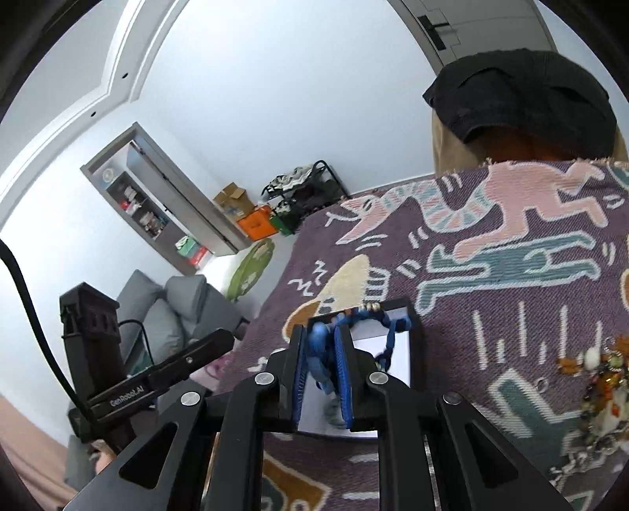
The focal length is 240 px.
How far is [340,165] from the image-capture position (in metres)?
1.722

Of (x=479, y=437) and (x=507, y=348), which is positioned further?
(x=507, y=348)

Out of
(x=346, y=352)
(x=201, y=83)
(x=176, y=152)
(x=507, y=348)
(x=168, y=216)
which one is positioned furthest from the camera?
(x=168, y=216)

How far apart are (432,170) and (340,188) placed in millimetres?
734

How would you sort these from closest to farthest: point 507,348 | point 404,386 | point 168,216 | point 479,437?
point 479,437
point 404,386
point 507,348
point 168,216

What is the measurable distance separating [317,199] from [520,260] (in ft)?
5.634

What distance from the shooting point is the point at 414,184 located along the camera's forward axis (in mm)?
342

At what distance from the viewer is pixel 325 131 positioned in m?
1.516

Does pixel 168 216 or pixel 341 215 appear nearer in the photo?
pixel 341 215

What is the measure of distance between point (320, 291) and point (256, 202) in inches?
90.00

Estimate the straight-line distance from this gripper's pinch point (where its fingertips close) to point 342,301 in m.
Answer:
0.185

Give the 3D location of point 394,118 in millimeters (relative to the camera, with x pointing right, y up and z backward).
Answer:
(487, 965, -1267)

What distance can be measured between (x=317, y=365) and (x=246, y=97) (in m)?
1.978

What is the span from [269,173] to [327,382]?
85.44 inches

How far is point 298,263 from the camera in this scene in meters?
0.423

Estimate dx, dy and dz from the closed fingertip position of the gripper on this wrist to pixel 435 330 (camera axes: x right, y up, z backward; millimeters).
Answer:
(113, -22, -83)

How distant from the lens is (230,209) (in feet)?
8.000

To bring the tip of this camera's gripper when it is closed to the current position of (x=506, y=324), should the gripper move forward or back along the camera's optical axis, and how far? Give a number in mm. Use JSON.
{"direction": "forward", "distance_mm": 38}

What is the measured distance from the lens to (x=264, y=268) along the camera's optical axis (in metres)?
2.184

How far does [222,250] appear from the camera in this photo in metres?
3.027

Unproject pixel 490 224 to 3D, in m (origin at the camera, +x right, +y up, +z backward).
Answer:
(0.214, 0.057, -0.241)

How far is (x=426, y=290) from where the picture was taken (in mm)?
248

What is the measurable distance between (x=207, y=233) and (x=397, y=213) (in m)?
2.906

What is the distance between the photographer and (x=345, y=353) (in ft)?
0.313

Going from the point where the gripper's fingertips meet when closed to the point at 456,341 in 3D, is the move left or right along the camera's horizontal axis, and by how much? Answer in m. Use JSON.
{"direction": "right", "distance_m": 0.126}

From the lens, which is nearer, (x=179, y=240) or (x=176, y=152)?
(x=176, y=152)

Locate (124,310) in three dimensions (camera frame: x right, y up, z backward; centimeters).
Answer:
(-157.2, -32.5, -148.6)
